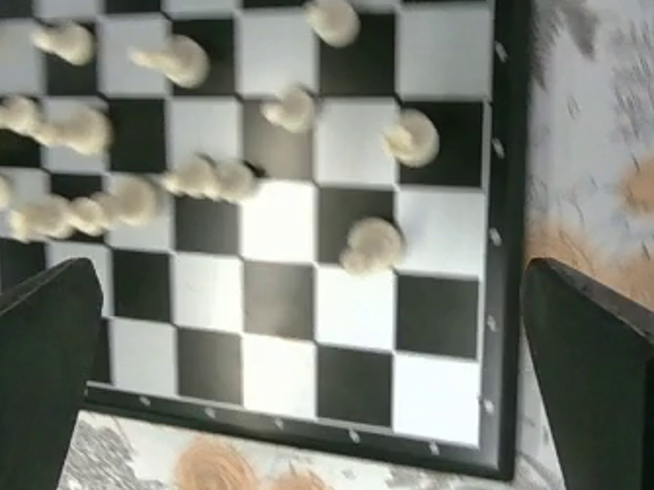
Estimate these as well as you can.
So, the cream-white pawn seen at 65,40 or the white pawn seen at 334,20, which would you say is closer to the gripper's fingertips?
The white pawn
In the frame, is the board seen at 235,330 left or right of the gripper jaws?
Left
Up or down in the image: which way must the board seen at 235,330 move to reach the white pawn seen at 334,20?
Up
